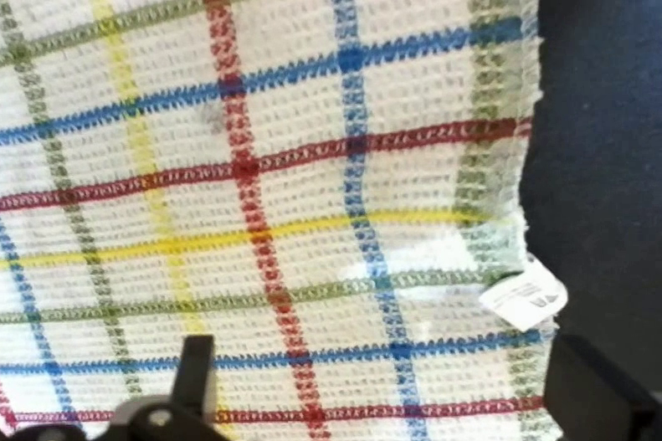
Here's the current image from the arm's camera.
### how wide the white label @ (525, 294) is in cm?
2.5

